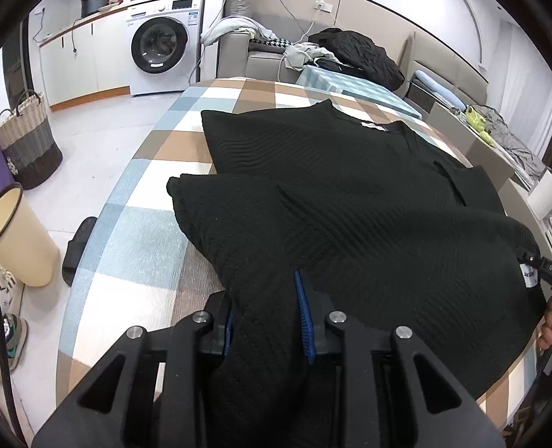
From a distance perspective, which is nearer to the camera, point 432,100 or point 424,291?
point 424,291

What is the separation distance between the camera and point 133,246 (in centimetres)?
15.9

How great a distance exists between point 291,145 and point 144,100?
2.293 m

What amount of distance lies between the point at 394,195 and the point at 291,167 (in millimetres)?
128

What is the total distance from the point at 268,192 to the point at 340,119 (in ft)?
0.924

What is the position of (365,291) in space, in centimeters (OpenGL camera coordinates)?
(6.9, -5.2, -15.6)

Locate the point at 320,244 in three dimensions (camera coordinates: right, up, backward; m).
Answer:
(0.035, -0.016, -0.172)

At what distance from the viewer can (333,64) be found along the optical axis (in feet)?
4.278

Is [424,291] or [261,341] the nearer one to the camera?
[261,341]

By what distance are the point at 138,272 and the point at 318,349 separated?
143 millimetres

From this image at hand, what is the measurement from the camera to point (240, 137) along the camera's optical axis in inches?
10.15

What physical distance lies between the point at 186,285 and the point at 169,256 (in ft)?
0.096

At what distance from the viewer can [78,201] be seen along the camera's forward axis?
849 mm

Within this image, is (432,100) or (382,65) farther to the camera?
(432,100)

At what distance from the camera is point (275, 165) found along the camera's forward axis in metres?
0.234

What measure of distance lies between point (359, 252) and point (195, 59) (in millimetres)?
2266

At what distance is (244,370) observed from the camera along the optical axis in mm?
76

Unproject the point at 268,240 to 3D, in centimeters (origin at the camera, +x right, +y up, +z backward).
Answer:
(-0.5, -1.0, -13.9)

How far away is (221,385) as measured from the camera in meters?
0.069

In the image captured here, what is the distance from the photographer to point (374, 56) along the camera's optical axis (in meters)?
1.403

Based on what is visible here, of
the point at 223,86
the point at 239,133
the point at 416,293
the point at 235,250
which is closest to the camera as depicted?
the point at 235,250

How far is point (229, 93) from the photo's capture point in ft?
1.327

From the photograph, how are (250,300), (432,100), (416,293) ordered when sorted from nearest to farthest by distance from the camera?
(250,300) → (416,293) → (432,100)
